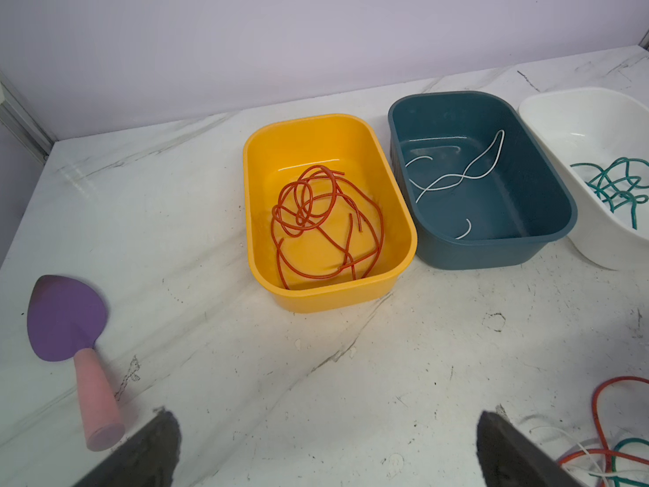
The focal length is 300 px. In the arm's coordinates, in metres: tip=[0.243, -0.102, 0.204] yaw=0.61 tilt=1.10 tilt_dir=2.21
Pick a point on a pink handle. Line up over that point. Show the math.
Pink handle: at (98, 407)
Going straight down, the gripper lands at: (339, 472)
Gap right in the image ≈ -0.197 m
Gap up in the image ≈ 0.043 m
Image right, in the arm's axes = (cos(yaw), sin(yaw)) = (cos(0.61), sin(0.61)) = (0.820, 0.573)
Image up, in the arm's axes = (-sin(yaw), cos(yaw)) = (-0.573, 0.820)
Move = gap right · image right + gap up · image up = -0.197 · (0.820, 0.573) + 0.043 · (-0.573, 0.820) = (-0.186, -0.078) m
New position = tip + move = (0.243, -0.102) + (-0.186, -0.078) = (0.057, -0.180) m
Length of the move = √((-0.186)² + (-0.078)²) = 0.202 m
Lined up to begin with (within 0.02 m)? 0.202 ≥ 0.02, so no
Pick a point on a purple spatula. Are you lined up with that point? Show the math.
Purple spatula: at (66, 313)
Going straight down, the gripper lands at: (339, 472)
Gap right in the image ≈ -0.289 m
Gap up in the image ≈ 0.135 m
Image right, in the arm's axes = (cos(yaw), sin(yaw)) = (cos(0.61), sin(0.61)) = (0.820, 0.573)
Image up, in the arm's axes = (-sin(yaw), cos(yaw)) = (-0.573, 0.820)
Move = gap right · image right + gap up · image up = -0.289 · (0.820, 0.573) + 0.135 · (-0.573, 0.820) = (-0.314, -0.055) m
New position = tip + move = (0.243, -0.102) + (-0.314, -0.055) = (-0.071, -0.157) m
Length of the move = √((-0.314)² + (-0.055)²) = 0.319 m
Lined up (within 0.02 m)? 0.319 ≥ 0.02, so no
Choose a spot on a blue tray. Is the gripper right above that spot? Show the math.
Blue tray: at (516, 205)
Going straight down, the gripper lands at: (339, 472)
Gap right in the image ≈ 0.230 m
Gap up in the image ≈ 0.259 m
Image right, in the arm's axes = (cos(yaw), sin(yaw)) = (cos(0.61), sin(0.61)) = (0.820, 0.573)
Image up, in the arm's axes = (-sin(yaw), cos(yaw)) = (-0.573, 0.820)
Move = gap right · image right + gap up · image up = 0.230 · (0.820, 0.573) + 0.259 · (-0.573, 0.820) = (0.040, 0.344) m
New position = tip + move = (0.243, -0.102) + (0.040, 0.344) = (0.283, 0.242) m
Length of the move = √(0.040² + 0.344²) = 0.346 m
Lined up (within 0.02 m)? 0.346 ≥ 0.02, so no
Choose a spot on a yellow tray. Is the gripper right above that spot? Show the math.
Yellow tray: at (334, 140)
Going straight down, the gripper lands at: (339, 472)
Gap right in the image ≈ 0.002 m
Gap up in the image ≈ 0.357 m
Image right, in the arm's axes = (cos(yaw), sin(yaw)) = (cos(0.61), sin(0.61)) = (0.820, 0.573)
Image up, in the arm's axes = (-sin(yaw), cos(yaw)) = (-0.573, 0.820)
Move = gap right · image right + gap up · image up = 0.002 · (0.820, 0.573) + 0.357 · (-0.573, 0.820) = (-0.203, 0.294) m
New position = tip + move = (0.243, -0.102) + (-0.203, 0.294) = (0.040, 0.192) m
Length of the move = √((-0.203)² + 0.294²) = 0.357 m
Lined up (within 0.02 m)? 0.357 ≥ 0.02, so no
